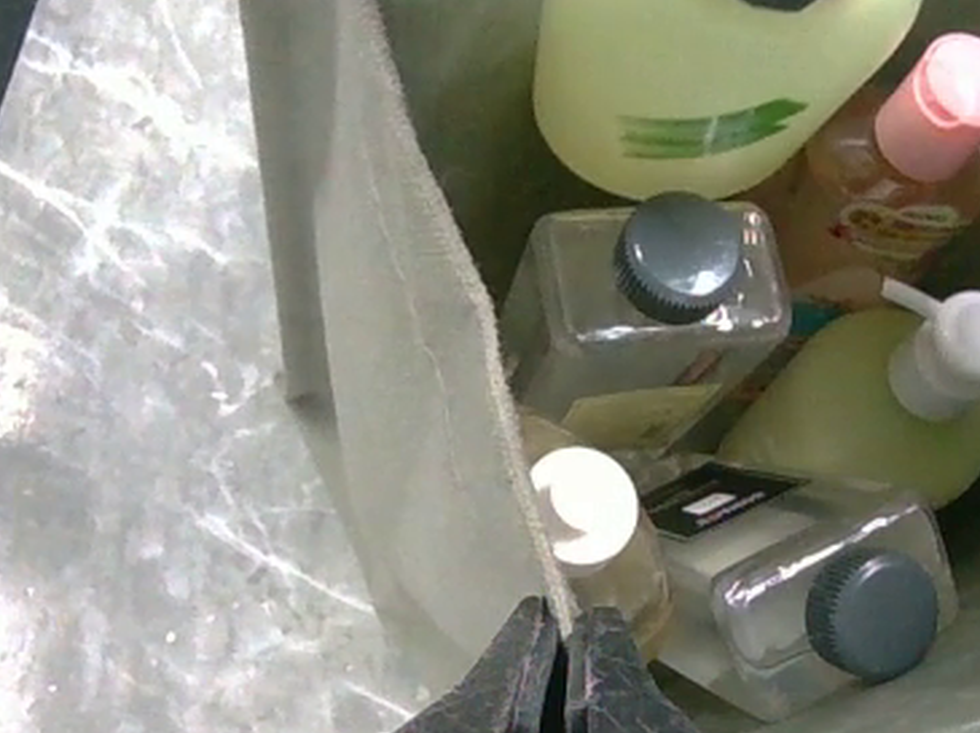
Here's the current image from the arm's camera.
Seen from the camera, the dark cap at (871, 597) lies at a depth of 285 mm.
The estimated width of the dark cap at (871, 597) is 35 mm.
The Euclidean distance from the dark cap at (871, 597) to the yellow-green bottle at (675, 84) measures 141 mm.
